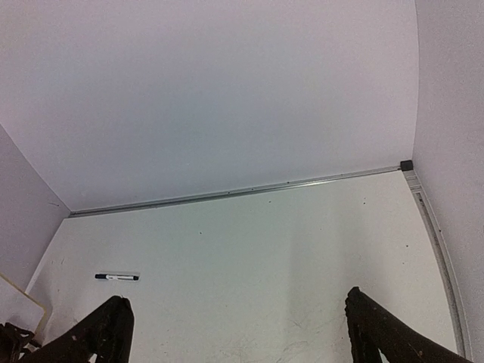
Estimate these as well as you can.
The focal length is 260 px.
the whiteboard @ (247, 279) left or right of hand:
Right
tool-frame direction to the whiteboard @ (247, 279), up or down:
Down
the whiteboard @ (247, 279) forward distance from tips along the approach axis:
26.7 centimetres
